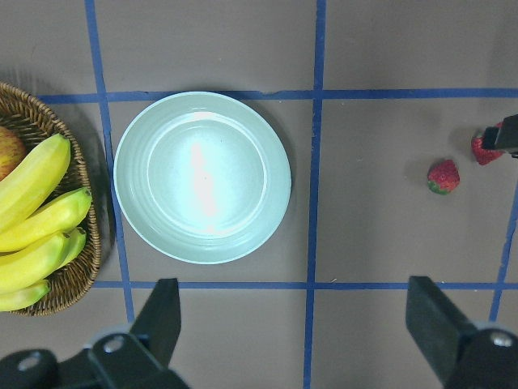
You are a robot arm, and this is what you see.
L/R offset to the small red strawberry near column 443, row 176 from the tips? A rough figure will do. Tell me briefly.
Best guess: 0.18 m to the right.
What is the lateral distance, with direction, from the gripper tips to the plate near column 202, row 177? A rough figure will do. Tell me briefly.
0.09 m to the left, more or less.
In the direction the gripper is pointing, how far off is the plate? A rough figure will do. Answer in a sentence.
The plate is 0.28 m ahead.
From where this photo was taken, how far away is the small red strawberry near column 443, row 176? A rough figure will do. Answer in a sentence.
The small red strawberry near column 443, row 176 sits about 0.41 m away.
